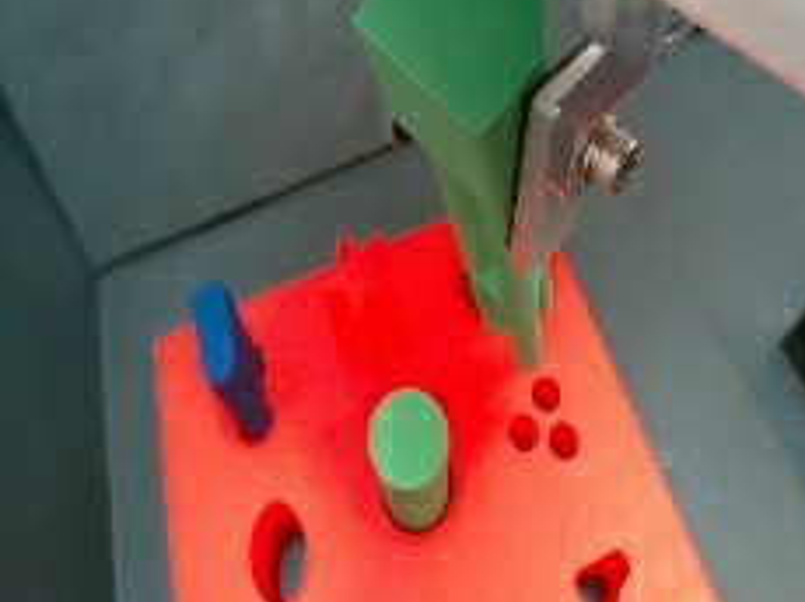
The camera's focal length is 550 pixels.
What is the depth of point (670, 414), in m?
0.33
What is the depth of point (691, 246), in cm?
37.8
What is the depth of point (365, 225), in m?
0.39
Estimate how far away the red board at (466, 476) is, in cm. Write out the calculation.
Real size: about 24.4 cm
Endpoints: (166, 476), (659, 476)
Size in the image = 659 - 166 = 493 px
Depth = focal length * real size / size in the image = 550 * 24.4 / 493 = 27.2 cm
